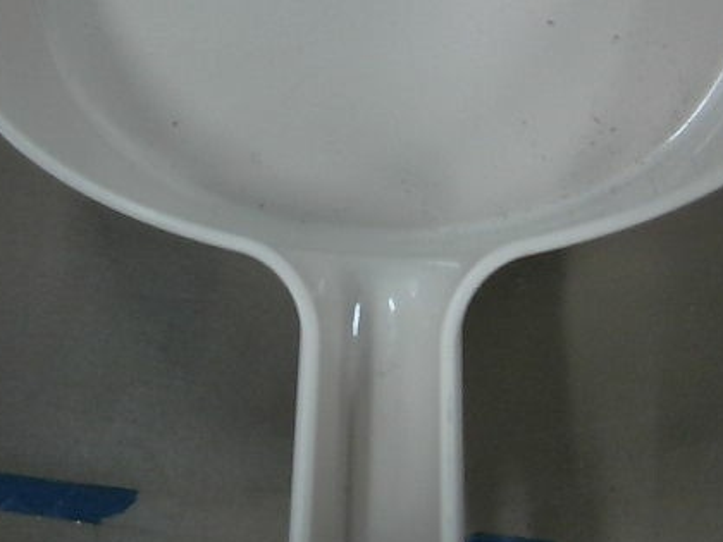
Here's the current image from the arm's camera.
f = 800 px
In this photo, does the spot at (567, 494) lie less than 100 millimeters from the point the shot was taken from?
Nope

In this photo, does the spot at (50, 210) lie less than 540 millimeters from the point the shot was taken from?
Yep

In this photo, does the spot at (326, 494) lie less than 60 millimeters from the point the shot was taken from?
Nope

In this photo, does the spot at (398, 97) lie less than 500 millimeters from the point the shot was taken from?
Yep

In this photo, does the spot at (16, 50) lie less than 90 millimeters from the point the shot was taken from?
Nope

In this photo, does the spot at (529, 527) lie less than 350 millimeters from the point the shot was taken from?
Yep

